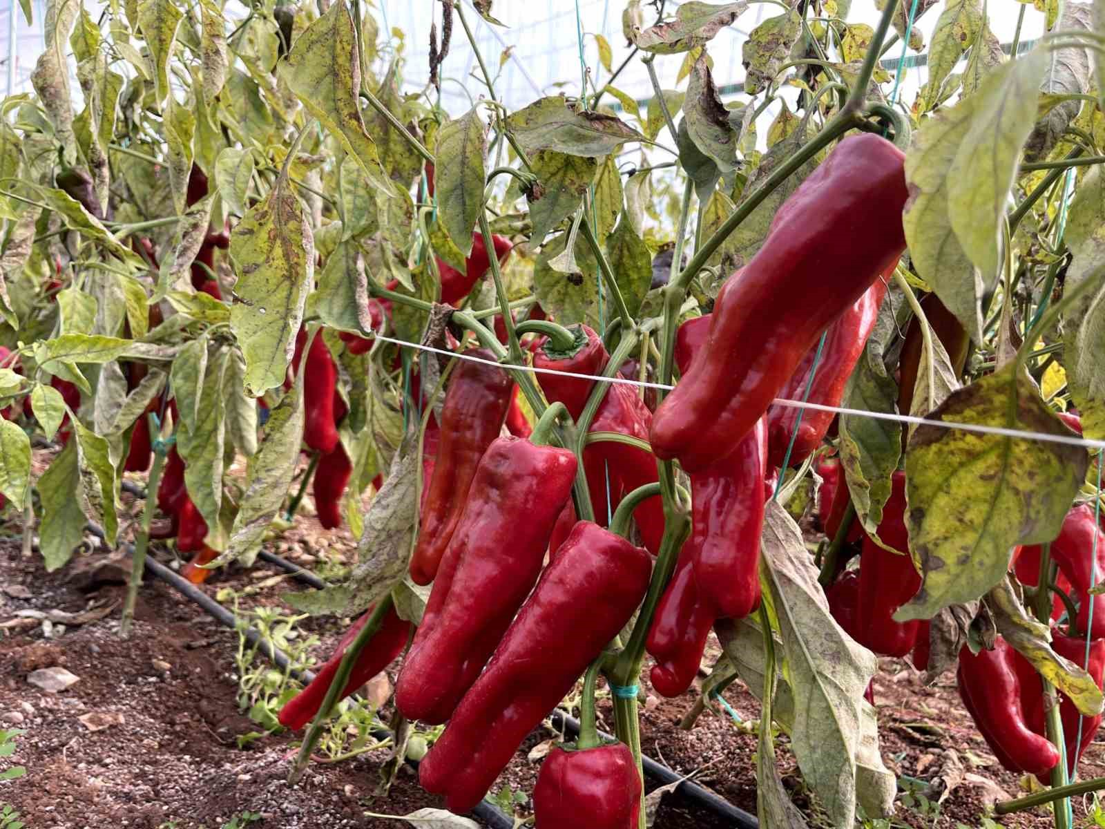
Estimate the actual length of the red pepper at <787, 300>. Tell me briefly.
Roughly 6.7 inches at its longest.

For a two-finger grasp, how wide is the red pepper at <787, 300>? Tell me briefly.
That'd be about 1.8 inches.

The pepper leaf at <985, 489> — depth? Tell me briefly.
That's 22.7 inches.

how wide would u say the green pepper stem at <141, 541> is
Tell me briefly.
My estimate is 0.5 inches.

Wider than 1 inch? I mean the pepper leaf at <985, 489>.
yes

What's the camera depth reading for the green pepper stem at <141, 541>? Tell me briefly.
It's roughly 52.3 inches from the lens.

